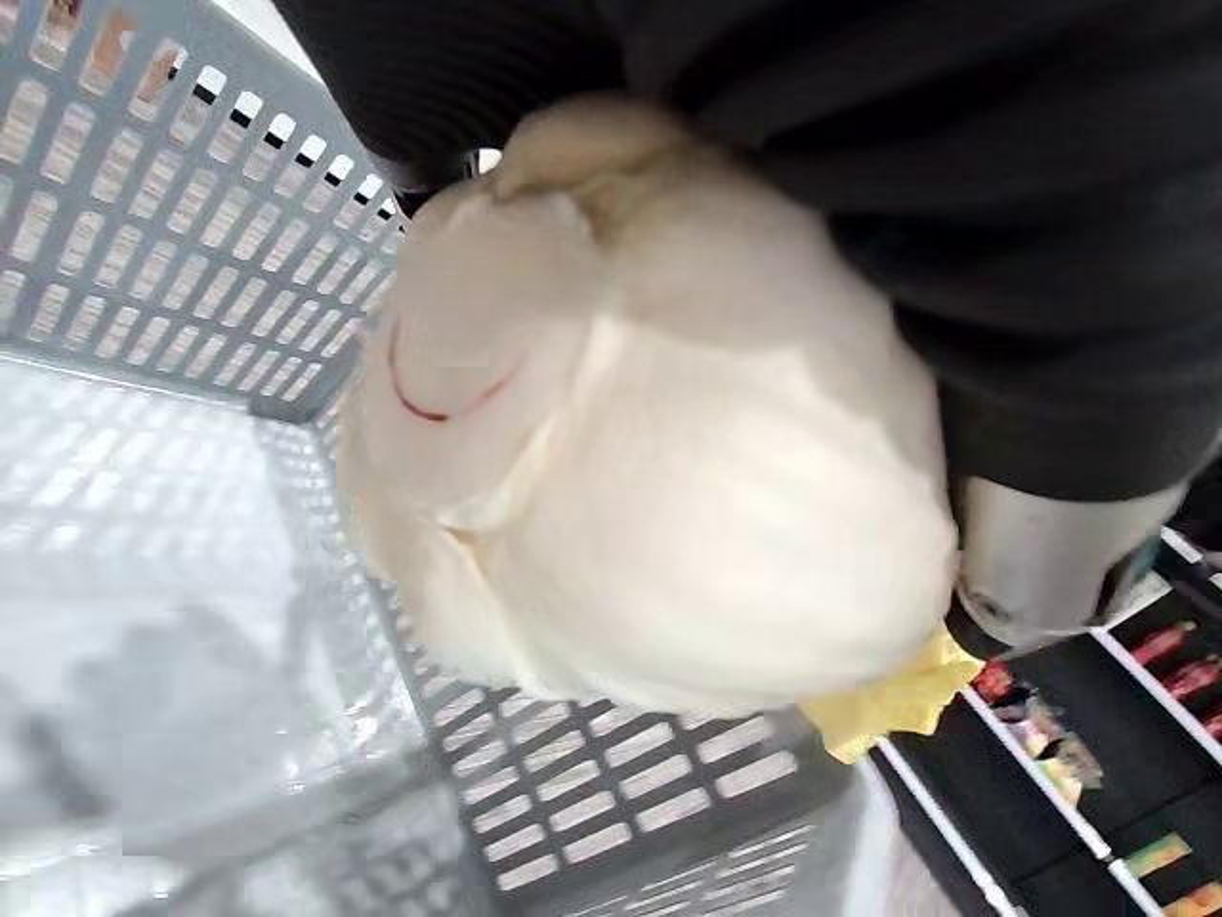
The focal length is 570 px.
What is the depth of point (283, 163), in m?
0.228
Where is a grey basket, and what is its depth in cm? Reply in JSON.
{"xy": [172, 251], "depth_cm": 23.7}
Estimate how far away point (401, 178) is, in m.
0.083
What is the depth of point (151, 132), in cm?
20.0
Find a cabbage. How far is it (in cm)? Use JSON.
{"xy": [650, 495], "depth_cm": 6.6}
